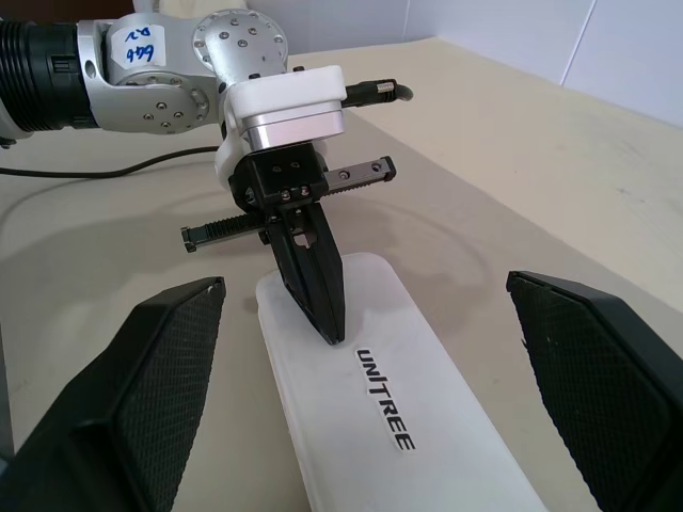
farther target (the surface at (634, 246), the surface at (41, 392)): surface at (634, 246)
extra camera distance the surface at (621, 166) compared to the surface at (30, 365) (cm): 24.2
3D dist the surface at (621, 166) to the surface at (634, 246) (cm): 16.9
